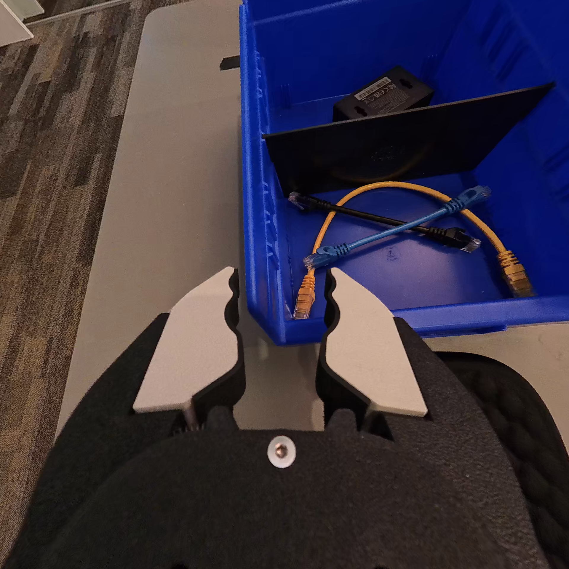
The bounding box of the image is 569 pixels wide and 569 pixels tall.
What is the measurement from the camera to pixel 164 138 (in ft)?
0.980

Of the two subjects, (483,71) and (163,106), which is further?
(163,106)

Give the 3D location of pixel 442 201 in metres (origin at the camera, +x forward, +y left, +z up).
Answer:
(0.217, -0.143, 0.075)

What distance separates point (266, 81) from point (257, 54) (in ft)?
0.118

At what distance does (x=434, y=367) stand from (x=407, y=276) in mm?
151

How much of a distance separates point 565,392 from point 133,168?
1.497ft

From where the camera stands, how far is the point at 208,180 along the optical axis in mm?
270

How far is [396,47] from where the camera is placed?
0.789 feet

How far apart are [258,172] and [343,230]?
105 millimetres

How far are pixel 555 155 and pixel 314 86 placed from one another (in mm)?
227

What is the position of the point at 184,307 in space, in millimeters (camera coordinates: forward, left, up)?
(95, 40, -9)

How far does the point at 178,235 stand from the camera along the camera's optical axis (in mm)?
252

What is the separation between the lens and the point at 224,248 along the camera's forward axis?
0.790ft

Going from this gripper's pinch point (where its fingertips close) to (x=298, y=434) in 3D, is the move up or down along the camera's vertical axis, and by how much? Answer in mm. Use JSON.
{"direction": "down", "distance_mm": 41}

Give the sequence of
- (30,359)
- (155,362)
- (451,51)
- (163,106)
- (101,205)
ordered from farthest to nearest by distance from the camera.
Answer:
(101,205) > (30,359) > (163,106) > (451,51) > (155,362)

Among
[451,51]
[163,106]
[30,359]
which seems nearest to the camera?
[451,51]

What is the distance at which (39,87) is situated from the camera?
1686 millimetres

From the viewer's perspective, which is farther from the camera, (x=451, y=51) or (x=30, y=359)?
(x=30, y=359)

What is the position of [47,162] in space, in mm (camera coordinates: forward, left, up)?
(1425, 1413, 728)

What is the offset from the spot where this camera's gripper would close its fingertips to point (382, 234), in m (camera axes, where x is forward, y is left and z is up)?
(0.057, -0.083, 0.034)

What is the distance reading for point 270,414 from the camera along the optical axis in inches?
7.47

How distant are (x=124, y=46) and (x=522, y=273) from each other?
2.609m

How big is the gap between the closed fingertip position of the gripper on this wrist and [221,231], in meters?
0.130

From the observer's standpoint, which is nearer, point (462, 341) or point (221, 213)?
point (462, 341)

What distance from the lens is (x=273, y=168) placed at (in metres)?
0.199

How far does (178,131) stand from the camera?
299 millimetres

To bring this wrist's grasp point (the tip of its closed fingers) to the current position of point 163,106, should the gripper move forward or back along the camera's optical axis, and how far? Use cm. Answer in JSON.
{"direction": "forward", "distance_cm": 17.2}
